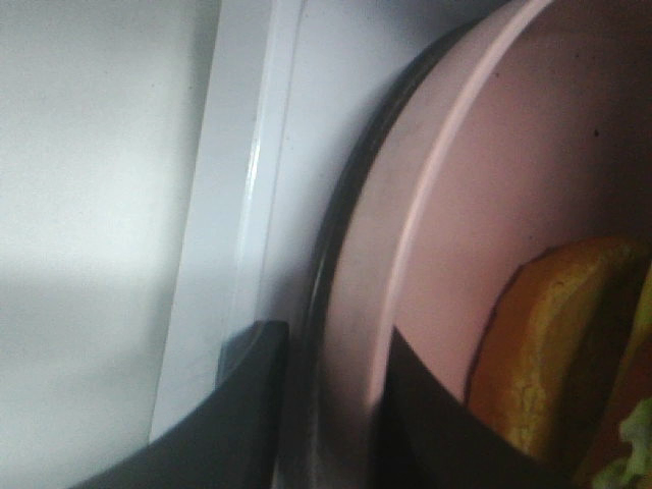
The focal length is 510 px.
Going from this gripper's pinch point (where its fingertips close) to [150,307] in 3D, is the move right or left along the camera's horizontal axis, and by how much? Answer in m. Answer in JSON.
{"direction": "left", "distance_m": 0.051}

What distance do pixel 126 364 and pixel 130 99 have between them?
7.5 centimetres

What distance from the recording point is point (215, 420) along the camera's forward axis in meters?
0.075

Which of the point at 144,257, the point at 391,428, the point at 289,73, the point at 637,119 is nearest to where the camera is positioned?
the point at 391,428

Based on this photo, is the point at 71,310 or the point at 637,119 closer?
the point at 71,310

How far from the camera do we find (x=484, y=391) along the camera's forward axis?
15.2 centimetres

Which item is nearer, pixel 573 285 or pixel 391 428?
pixel 391 428

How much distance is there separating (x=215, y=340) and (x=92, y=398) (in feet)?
0.147

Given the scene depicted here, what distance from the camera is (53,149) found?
0.437 feet

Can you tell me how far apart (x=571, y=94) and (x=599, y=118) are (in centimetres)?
1.8

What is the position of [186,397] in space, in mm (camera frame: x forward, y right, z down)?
(119, -32, 40)

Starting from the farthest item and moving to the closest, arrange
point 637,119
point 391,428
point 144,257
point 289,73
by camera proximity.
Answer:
point 637,119 → point 144,257 → point 289,73 → point 391,428

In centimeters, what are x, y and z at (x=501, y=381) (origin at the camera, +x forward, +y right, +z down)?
(14.9, 5.1, 4.6)

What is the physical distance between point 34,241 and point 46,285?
0.012 m

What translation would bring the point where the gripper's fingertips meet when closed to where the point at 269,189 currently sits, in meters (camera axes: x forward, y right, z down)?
(0.005, -0.014, -0.040)

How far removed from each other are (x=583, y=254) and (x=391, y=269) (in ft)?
0.317

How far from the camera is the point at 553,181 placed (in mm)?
177

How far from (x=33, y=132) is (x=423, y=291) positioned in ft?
0.368

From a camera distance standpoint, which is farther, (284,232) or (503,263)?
(503,263)

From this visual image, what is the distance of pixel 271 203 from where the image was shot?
0.413ft

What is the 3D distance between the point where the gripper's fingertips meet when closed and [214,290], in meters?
0.031

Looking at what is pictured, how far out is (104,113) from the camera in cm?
14.1

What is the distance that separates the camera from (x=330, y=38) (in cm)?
13.7

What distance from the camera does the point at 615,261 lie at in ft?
0.515

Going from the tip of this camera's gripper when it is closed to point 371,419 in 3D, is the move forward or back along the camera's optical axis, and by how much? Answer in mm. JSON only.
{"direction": "back", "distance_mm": 27}

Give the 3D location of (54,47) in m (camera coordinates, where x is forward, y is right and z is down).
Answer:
(0.133, -0.070, -0.046)

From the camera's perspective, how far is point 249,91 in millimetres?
124
